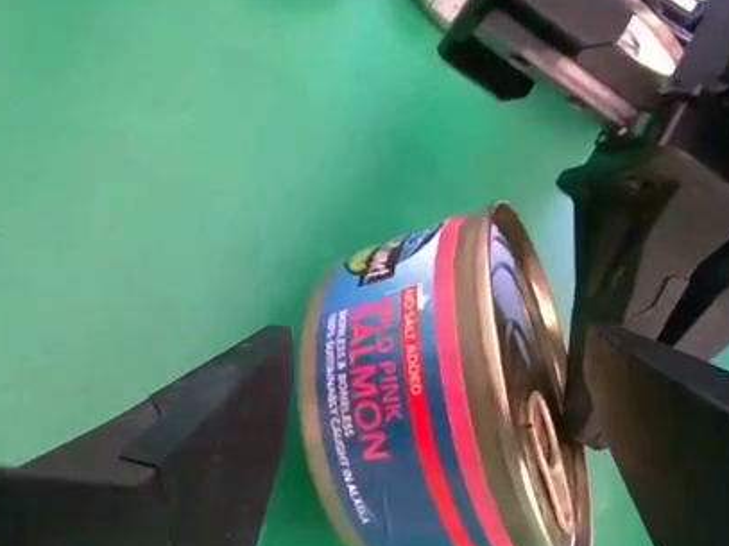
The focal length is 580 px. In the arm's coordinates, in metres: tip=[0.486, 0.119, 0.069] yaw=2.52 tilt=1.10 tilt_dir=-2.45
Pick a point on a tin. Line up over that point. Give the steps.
Tin: pixel (434, 400)
Going straight down, the gripper lands at: (439, 353)
Offset right in the image ≈ 0.002 m
Offset up in the image ≈ -0.007 m
Image right, in the arm's axes = (cos(yaw), sin(yaw)) = (cos(2.52), sin(2.52)) = (-0.813, 0.582)
Image up, in the arm's axes = (-sin(yaw), cos(yaw)) = (-0.582, -0.813)
Move = offset right × image right + offset up × image up = 0.002 × (-0.813, 0.582) + (-0.007) × (-0.582, -0.813) = (0.002, 0.007) m
Goal = tip + move = (0.486, 0.119) + (0.002, 0.007) = (0.488, 0.126) m
Length of the move = √(0.002² + 0.007²) = 0.007 m
Lined up already (within 0.02 m)? 0.007 < 0.02, so yes
